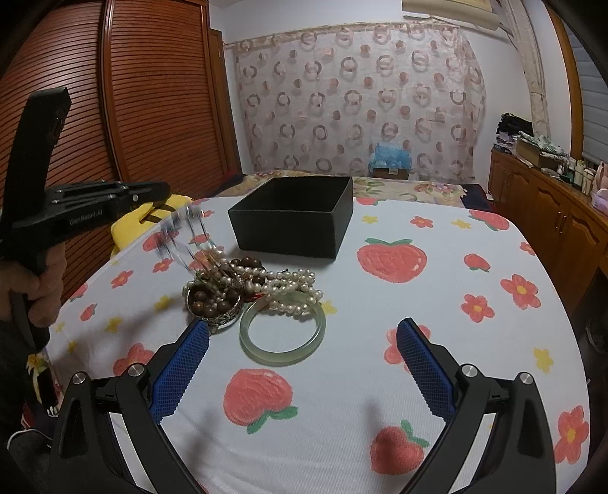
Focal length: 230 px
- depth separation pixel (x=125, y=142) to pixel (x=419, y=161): 1.107 meters
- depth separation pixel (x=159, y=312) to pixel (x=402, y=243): 0.051 meters
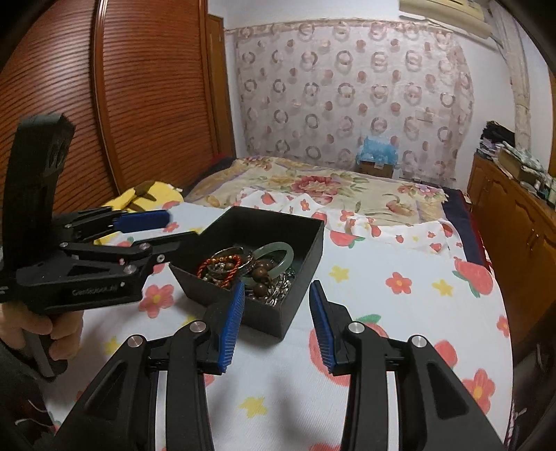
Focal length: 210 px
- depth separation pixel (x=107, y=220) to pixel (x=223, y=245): 0.141 meters
